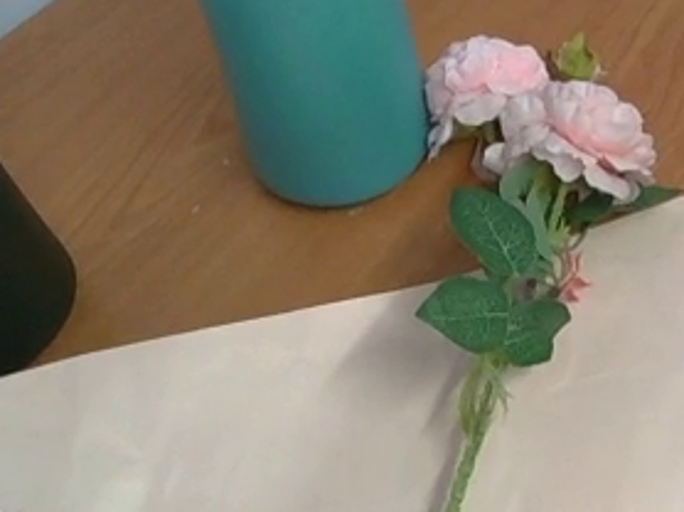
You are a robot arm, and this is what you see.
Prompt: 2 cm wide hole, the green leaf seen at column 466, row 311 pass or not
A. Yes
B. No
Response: B

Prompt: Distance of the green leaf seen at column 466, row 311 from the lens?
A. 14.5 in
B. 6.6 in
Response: A

